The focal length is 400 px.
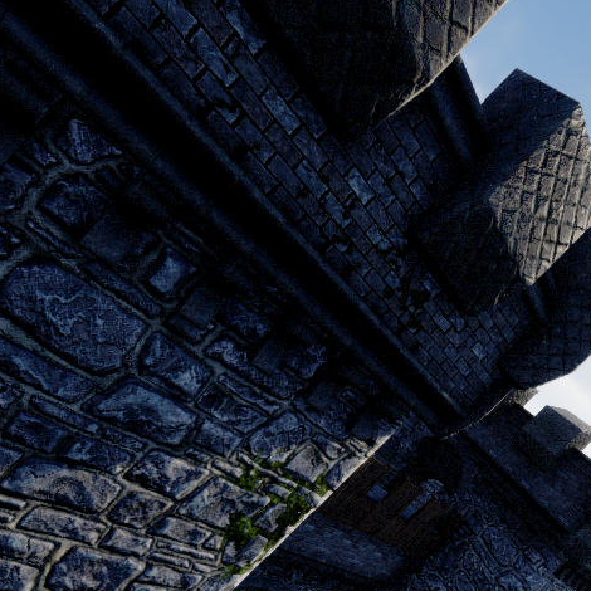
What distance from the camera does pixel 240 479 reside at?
5.33 meters

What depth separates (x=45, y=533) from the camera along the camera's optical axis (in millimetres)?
4597

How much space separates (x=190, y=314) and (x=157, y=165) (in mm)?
1407

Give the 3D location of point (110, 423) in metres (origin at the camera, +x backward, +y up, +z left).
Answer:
(-4.35, -1.40, 1.99)

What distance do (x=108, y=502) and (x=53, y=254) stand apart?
3052 millimetres

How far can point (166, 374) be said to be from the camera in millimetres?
4357

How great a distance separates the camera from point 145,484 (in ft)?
15.8

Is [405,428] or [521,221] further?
[405,428]

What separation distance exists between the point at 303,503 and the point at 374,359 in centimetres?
288

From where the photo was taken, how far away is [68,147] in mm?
3353

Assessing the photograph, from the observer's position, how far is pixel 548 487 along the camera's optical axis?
1214cm

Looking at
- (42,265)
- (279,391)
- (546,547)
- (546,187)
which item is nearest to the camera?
(42,265)

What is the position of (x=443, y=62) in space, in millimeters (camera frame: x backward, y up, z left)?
(-3049, 1673, -1083)

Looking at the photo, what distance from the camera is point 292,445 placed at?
5419mm

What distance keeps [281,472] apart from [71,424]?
9.11 ft

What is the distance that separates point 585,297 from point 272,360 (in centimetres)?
440

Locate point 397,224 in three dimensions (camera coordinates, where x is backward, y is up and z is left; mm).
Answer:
(-4063, 691, -1035)

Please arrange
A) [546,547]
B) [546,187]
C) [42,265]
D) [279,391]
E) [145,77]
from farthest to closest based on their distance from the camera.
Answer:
1. [546,547]
2. [279,391]
3. [546,187]
4. [42,265]
5. [145,77]

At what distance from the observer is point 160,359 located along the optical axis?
14.0 ft

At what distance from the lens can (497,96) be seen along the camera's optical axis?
453 centimetres

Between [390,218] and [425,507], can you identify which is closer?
[390,218]

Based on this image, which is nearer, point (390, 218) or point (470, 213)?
point (470, 213)

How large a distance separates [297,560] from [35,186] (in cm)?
1196
